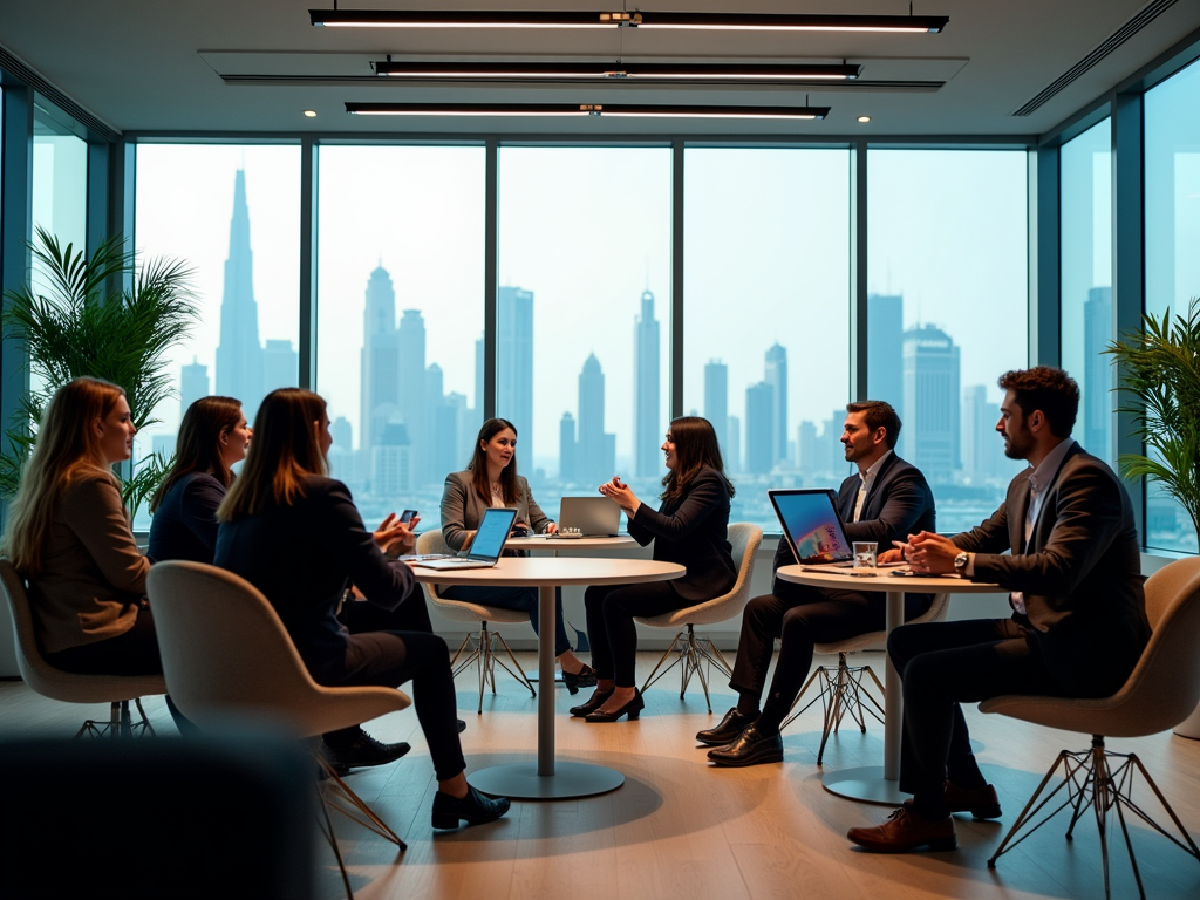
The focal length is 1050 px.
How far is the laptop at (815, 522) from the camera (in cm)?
372.7
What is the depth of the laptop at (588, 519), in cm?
535.5
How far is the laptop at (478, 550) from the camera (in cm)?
392.8
